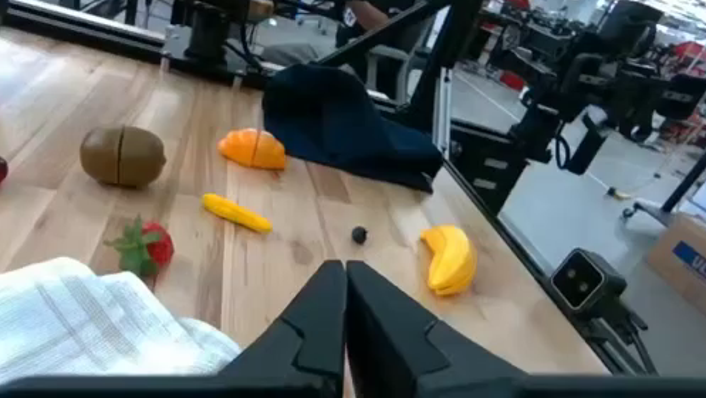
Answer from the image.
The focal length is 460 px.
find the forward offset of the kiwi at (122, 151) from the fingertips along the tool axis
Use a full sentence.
Measured along the approach axis, the fingertips are short of the kiwi at (122, 151) by 26.8cm.
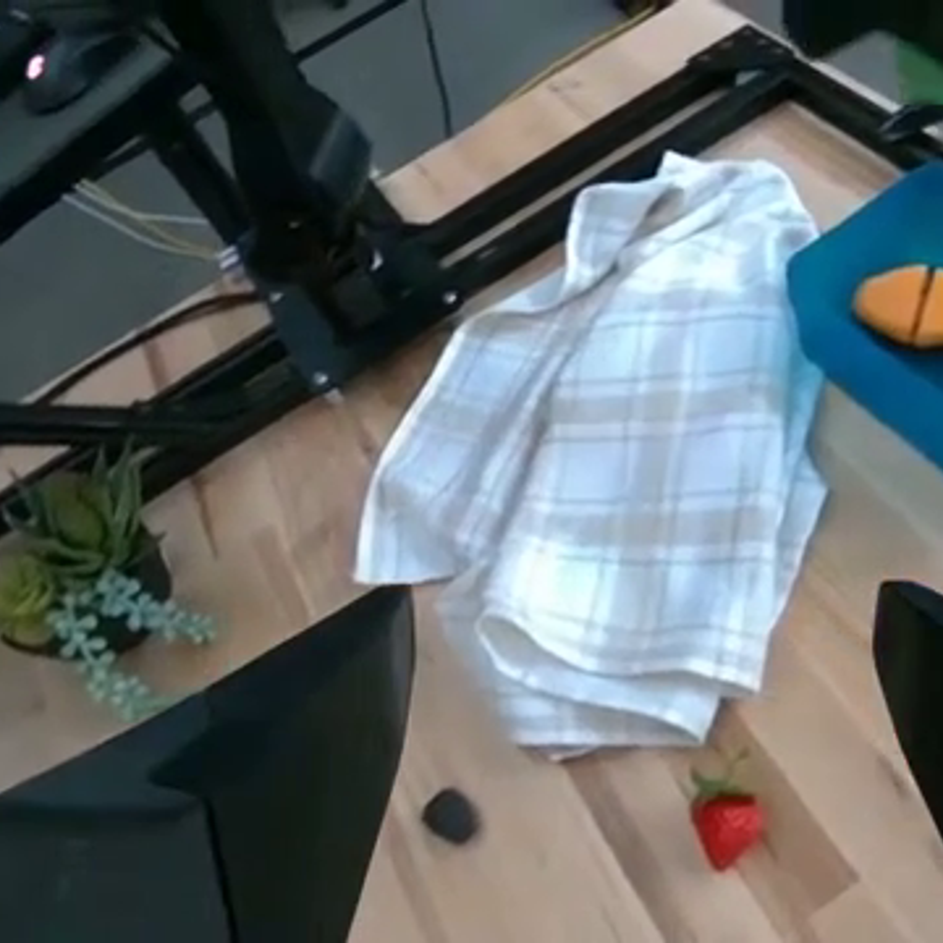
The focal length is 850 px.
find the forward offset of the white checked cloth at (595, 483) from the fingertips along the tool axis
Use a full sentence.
Measured along the approach axis, the fingertips are short of the white checked cloth at (595, 483) by 36.5cm.
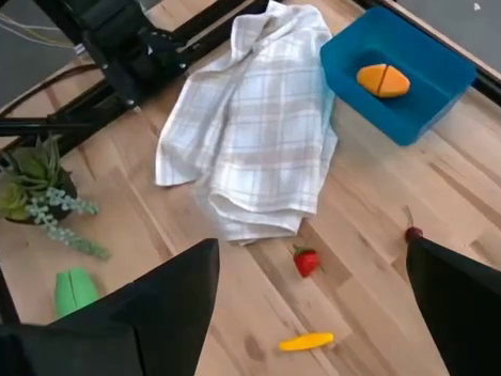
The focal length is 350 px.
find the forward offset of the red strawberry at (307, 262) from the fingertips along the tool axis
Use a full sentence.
Measured along the approach axis, the fingertips are short of the red strawberry at (307, 262) by 27.4cm.
